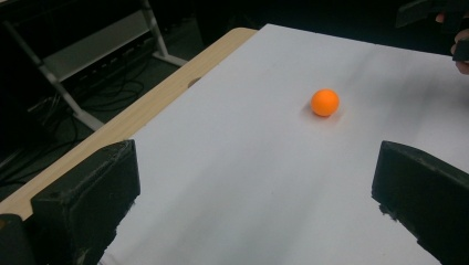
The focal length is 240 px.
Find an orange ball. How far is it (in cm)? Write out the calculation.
Pixel: (324, 99)
Edges: (315, 93), (334, 112)
Size in pixels = sqrt((334 - 315)^2 + (112 - 93)^2) = 27 px
Physical size ≈ 3.8 cm
Distance from the camera = focal length * physical size / size in pixels = 240 * 3.8 / 27 = 33.8 cm
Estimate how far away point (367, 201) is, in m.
0.276
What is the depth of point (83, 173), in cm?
6.2
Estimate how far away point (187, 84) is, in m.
0.506
